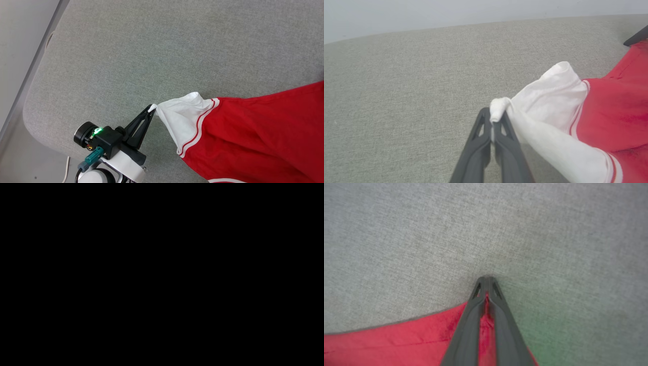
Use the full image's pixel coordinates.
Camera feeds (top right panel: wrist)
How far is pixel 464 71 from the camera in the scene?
0.280 meters

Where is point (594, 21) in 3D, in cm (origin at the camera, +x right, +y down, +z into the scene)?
(24.6, -16.0, 38.9)

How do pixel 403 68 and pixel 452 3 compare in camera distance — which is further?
pixel 452 3

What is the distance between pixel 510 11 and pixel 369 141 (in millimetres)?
526

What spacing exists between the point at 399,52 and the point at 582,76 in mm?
316

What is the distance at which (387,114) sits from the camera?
0.229 meters

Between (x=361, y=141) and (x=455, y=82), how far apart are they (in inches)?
5.21

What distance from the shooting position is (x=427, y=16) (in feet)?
1.822

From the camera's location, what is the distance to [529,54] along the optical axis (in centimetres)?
30.2

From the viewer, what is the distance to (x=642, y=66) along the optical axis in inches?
10.30

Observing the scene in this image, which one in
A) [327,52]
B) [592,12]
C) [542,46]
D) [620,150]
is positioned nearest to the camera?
[620,150]

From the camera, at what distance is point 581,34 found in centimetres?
34.5

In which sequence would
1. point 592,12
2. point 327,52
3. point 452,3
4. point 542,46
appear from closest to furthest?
point 542,46 < point 327,52 < point 452,3 < point 592,12

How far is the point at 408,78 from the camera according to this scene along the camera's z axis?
276mm

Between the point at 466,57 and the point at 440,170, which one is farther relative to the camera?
the point at 466,57

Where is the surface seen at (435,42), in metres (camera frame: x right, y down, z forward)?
(-0.098, -0.095, 0.357)

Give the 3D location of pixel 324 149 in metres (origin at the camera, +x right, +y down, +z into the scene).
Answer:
(-0.180, 0.064, 0.201)

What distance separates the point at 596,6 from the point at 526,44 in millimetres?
457

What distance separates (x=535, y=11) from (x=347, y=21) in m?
0.572

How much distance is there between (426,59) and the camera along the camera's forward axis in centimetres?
31.1

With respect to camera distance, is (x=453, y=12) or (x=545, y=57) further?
(x=453, y=12)

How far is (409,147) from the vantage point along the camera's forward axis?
19.5 centimetres

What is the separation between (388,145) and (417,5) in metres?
0.462
